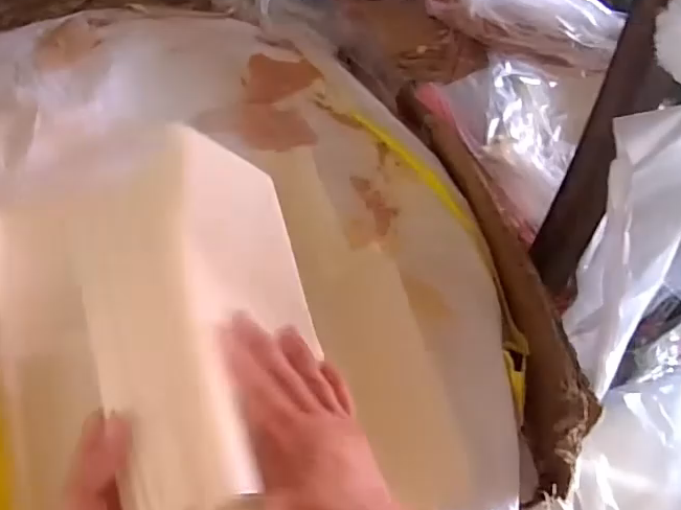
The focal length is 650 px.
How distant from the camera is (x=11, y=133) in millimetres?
641

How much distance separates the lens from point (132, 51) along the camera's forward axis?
0.784 m

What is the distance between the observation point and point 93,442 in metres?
0.350

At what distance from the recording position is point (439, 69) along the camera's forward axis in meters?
0.791

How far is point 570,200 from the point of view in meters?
0.551

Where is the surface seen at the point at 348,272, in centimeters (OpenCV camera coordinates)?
(0.7, 1.6, 58.6)

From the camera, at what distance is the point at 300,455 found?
12.44 inches

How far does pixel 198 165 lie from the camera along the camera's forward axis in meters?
0.411

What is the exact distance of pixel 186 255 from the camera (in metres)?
0.373

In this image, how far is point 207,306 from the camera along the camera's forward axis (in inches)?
14.10

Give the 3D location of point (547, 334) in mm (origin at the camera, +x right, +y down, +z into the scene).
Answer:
(177, 60, 524)
